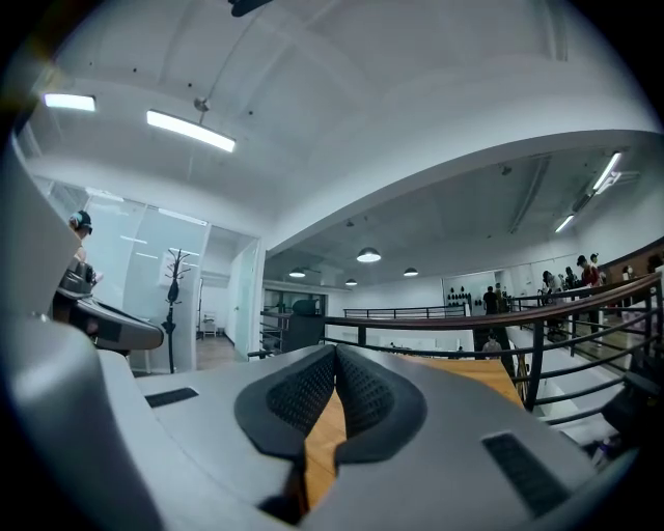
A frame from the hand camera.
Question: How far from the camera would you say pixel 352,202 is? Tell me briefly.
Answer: The camera is separated from pixel 352,202 by 1.74 m.

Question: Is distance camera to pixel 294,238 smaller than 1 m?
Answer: no

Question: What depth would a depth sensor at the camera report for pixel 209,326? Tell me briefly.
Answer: The depth of pixel 209,326 is 4.41 m.

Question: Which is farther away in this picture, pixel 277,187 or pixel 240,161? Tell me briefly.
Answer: Of pixel 277,187 and pixel 240,161, the one farther from the camera is pixel 277,187.

